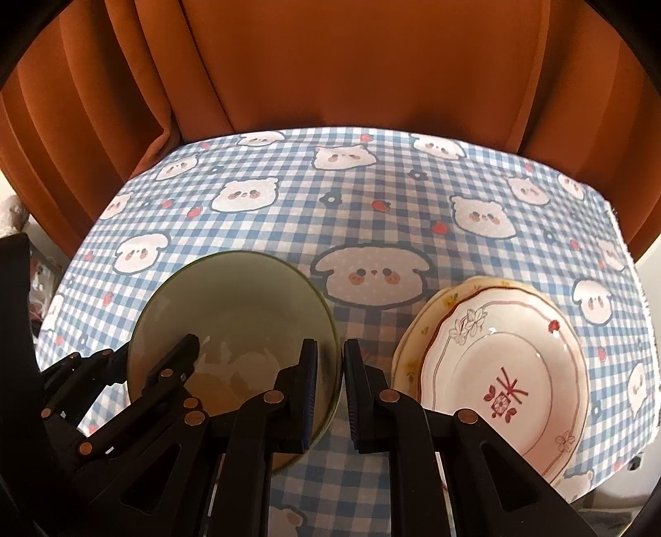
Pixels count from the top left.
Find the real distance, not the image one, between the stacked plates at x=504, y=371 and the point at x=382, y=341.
Roughly 4.5in.
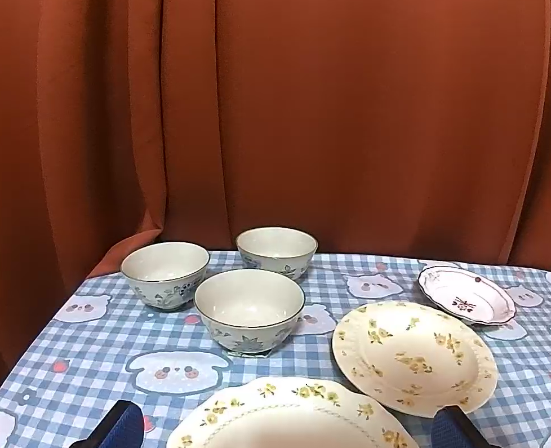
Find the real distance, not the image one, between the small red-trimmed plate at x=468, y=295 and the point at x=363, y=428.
Roughly 15.0in.
